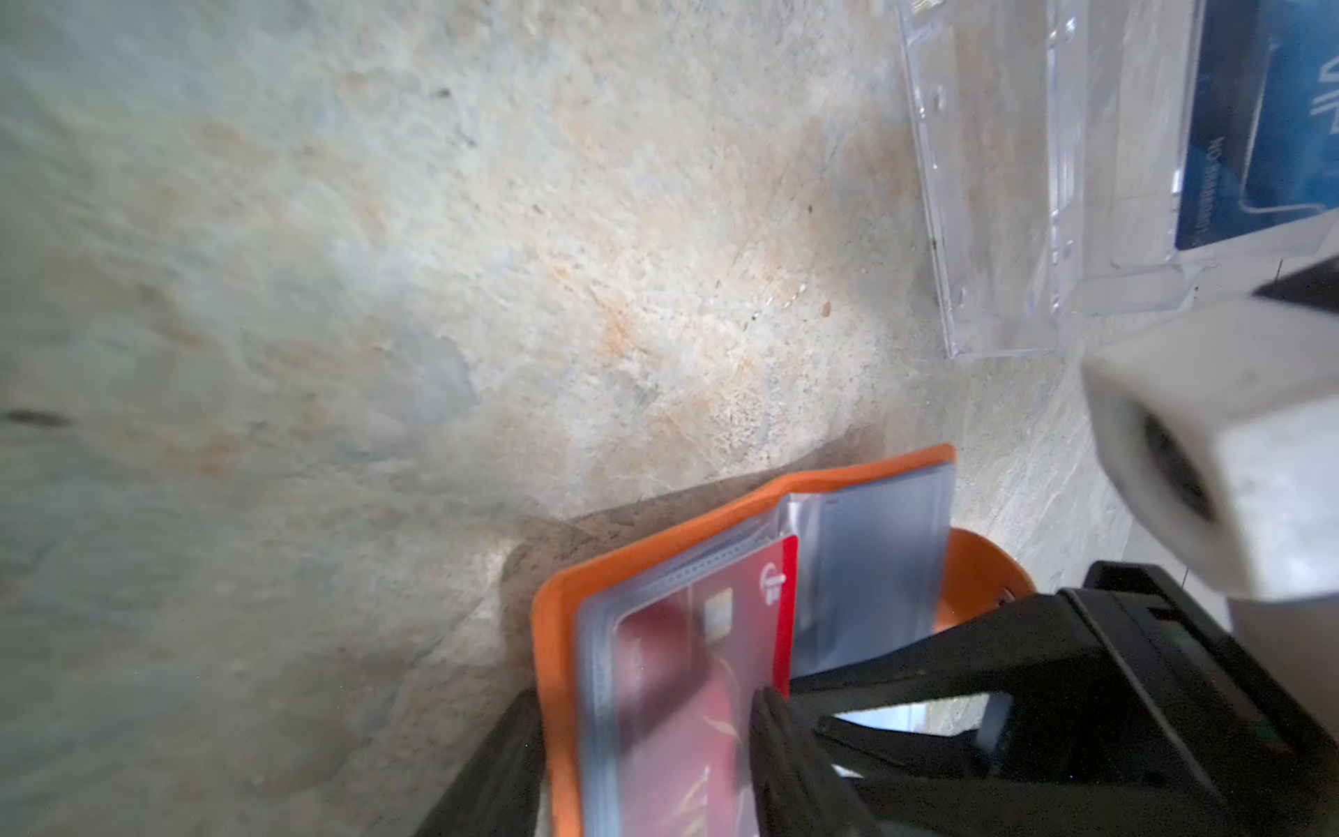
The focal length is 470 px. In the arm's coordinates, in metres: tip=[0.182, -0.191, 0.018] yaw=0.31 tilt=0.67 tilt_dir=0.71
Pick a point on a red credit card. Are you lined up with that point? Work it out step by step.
Red credit card: pixel (704, 646)
Where the gripper would land if it went straight down: (639, 715)
Offset right in the picture ≈ 0.016 m
Offset up in the picture ≈ 0.007 m
Picture right, in the arm's axes = (cos(yaw), sin(yaw)) = (cos(0.31), sin(0.31)) = (0.952, 0.305)
Picture up, in the arm's axes = (-sin(yaw), cos(yaw)) = (-0.305, 0.952)
Move = offset right * picture right + offset up * picture up = 0.016 * (0.952, 0.305) + 0.007 * (-0.305, 0.952) = (0.013, 0.012) m
Target = tip + move = (0.182, -0.191) + (0.013, 0.012) = (0.195, -0.179) m
Distance to move = sqrt(0.013^2 + 0.012^2) = 0.018 m
Lined up (within 0.02 m)? 0.018 < 0.02, so yes
